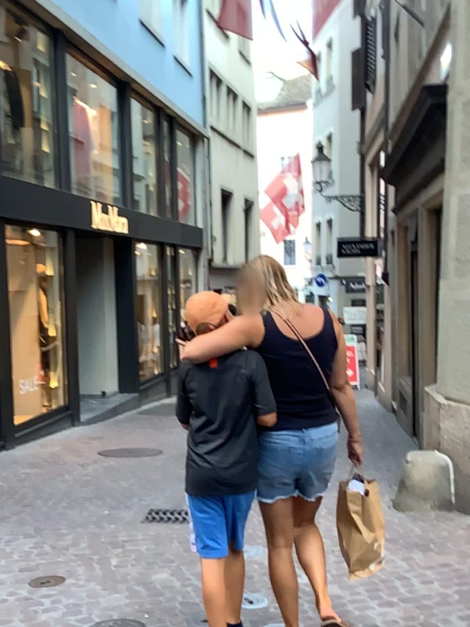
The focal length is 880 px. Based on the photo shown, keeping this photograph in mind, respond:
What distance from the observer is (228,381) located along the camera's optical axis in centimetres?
328

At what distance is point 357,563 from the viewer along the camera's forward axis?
365 cm

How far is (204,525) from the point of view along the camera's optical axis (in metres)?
3.32

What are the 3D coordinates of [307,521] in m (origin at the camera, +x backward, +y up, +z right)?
(-3.55, -0.85, 0.30)

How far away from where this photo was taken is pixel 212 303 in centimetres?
338

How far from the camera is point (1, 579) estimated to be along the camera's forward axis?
180 inches

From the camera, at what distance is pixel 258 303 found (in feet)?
11.1

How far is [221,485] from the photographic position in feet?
10.9

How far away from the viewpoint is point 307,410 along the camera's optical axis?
11.1 ft

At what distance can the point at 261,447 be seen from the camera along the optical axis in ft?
11.1
